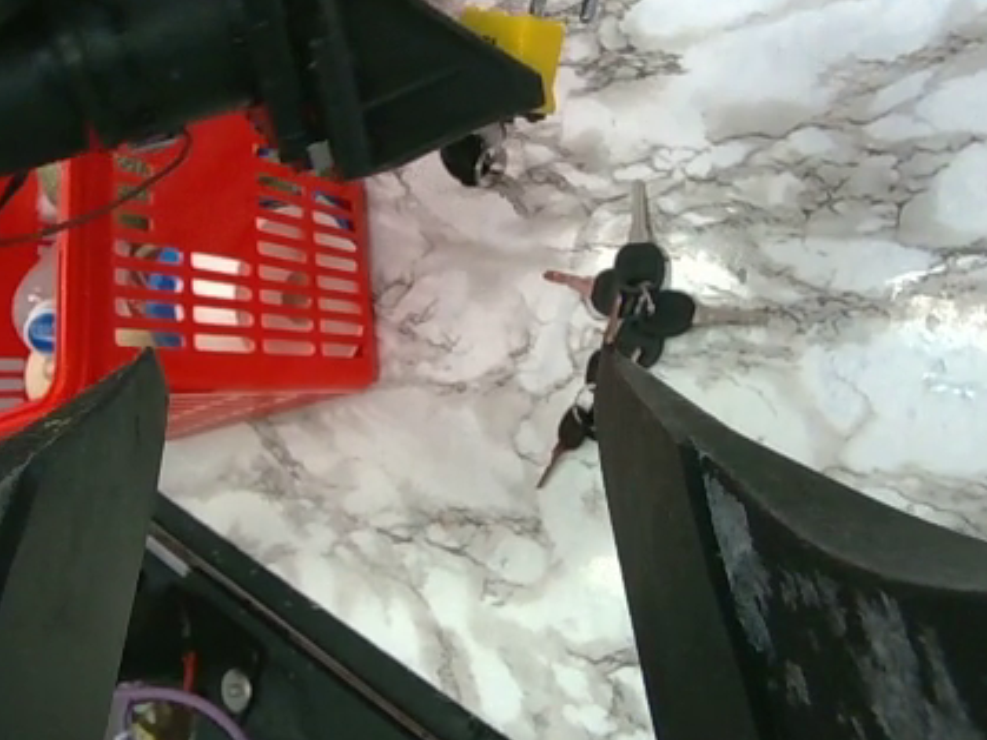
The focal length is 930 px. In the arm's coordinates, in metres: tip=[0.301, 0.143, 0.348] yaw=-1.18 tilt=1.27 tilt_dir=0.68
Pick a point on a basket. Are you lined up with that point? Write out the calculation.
Basket: pixel (229, 269)
Where the gripper would land if it went straight down: (927, 465)
Gap right in the image ≈ -0.326 m
Gap up in the image ≈ 0.124 m
Image right, in the arm's axes = (cos(yaw), sin(yaw)) = (cos(-1.18), sin(-1.18)) = (0.381, -0.925)
Image up, in the arm's axes = (-sin(yaw), cos(yaw)) = (0.925, 0.381)
Move = gap right × image right + gap up × image up = -0.326 × (0.381, -0.925) + 0.124 × (0.925, 0.381) = (-0.010, 0.349) m
Target = tip + move = (0.301, 0.143) + (-0.010, 0.349) = (0.291, 0.492) m
Length of the move = √((-0.010)² + 0.349²) = 0.349 m
Lined up (within 0.02 m)? 0.349 ≥ 0.02, so no
